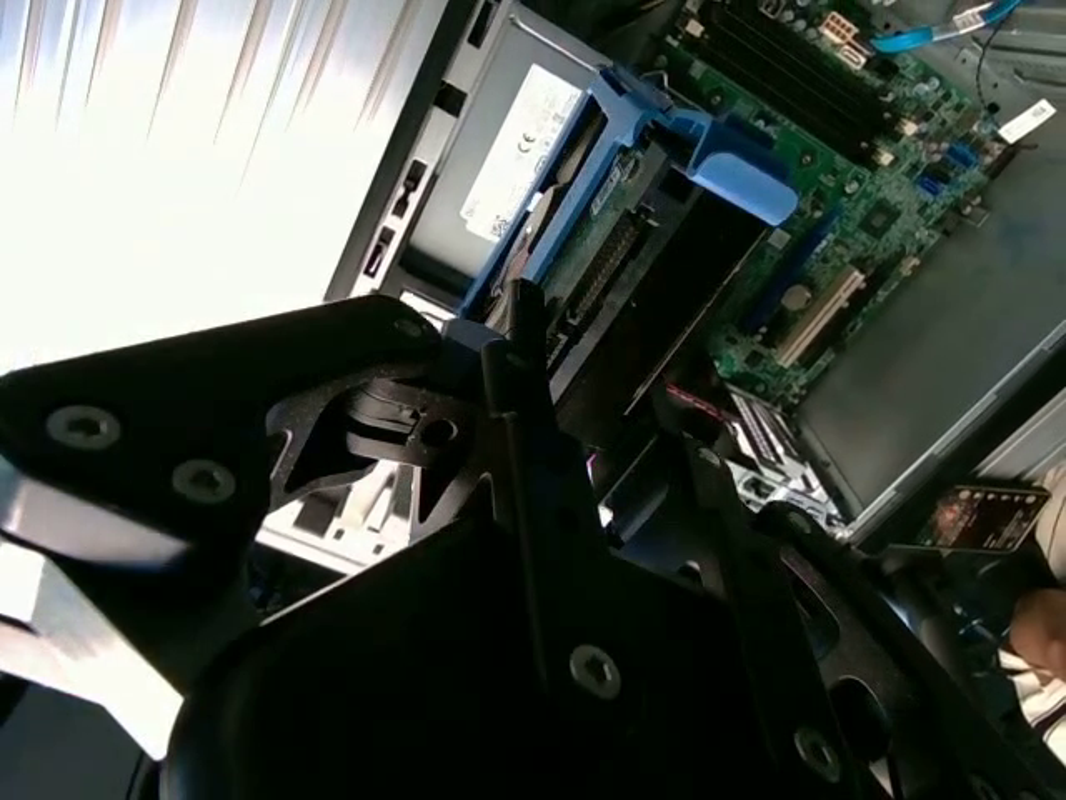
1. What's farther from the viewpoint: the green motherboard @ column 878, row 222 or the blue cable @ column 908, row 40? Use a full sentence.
Given the green motherboard @ column 878, row 222 and the blue cable @ column 908, row 40, the farther one from the lens is the green motherboard.
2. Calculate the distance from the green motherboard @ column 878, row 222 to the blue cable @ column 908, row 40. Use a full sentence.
As the crow flies, the green motherboard @ column 878, row 222 to the blue cable @ column 908, row 40 is 5 in.
